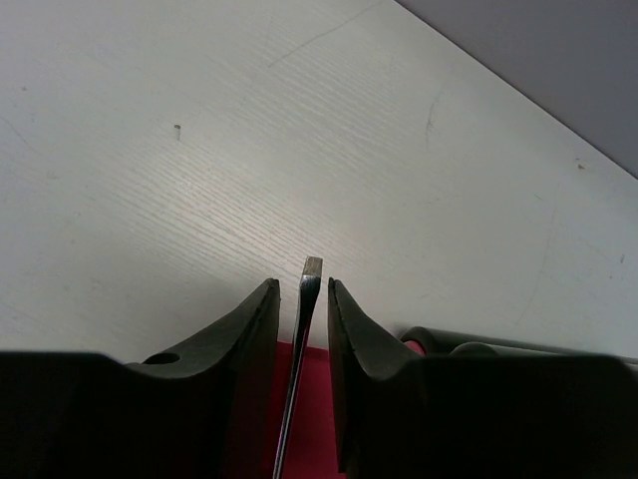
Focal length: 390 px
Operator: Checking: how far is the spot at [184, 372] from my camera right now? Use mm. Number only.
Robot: 64
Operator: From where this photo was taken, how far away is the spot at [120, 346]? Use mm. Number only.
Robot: 227
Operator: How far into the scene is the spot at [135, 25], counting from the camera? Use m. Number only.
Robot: 0.243
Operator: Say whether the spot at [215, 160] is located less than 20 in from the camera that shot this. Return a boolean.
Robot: true
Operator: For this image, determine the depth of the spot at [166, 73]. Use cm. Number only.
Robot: 24.4
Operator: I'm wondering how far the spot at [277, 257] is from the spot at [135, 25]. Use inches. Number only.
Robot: 6.7
